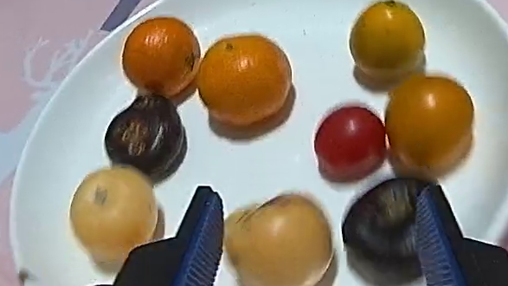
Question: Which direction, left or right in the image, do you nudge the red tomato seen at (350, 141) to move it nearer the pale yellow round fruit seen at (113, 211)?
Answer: left

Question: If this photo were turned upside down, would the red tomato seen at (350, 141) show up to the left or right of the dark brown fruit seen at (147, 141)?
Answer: left

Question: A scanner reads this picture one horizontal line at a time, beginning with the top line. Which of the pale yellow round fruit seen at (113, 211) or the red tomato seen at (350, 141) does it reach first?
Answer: the red tomato

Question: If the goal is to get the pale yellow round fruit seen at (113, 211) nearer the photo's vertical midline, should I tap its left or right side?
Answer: left

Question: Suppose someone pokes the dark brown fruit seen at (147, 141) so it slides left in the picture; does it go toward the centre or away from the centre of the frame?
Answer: away from the centre

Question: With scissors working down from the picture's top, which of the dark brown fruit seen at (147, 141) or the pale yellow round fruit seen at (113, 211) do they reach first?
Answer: the dark brown fruit

